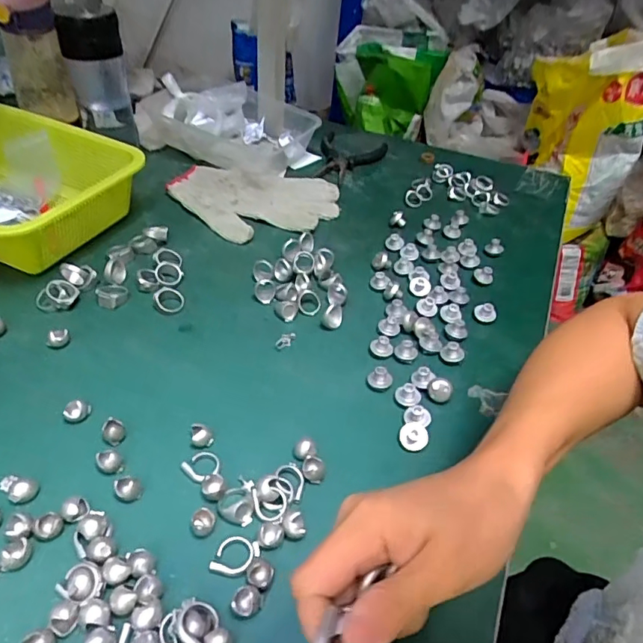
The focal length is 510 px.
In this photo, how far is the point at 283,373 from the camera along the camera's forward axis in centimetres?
43.4

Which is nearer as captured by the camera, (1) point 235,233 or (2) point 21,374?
(2) point 21,374

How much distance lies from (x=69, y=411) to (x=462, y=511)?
299 mm

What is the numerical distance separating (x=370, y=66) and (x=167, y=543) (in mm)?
1677

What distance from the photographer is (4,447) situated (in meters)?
0.369

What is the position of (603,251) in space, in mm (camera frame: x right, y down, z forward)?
(911, -226, 1636)

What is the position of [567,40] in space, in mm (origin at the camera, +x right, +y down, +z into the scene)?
(702, -800, 1445)

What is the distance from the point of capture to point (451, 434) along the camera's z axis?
0.399m

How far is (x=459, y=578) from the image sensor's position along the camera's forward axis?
0.208m

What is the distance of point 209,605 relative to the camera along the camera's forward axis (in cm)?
29.2

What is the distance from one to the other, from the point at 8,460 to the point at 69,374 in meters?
0.084

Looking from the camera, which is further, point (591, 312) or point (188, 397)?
point (188, 397)

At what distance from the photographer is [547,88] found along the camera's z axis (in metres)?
1.313

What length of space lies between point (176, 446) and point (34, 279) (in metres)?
0.254

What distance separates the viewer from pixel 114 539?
0.316 m

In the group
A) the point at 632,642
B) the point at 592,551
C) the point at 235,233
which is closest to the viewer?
the point at 632,642

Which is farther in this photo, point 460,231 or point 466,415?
point 460,231

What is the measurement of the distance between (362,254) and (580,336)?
273mm

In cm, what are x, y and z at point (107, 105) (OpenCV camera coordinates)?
(-27.9, -28.2, 65.9)

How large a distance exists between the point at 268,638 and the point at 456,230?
46.7 centimetres

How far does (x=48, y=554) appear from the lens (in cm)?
31.1

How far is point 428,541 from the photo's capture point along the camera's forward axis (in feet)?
0.689

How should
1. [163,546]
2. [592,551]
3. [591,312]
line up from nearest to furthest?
[163,546] → [591,312] → [592,551]
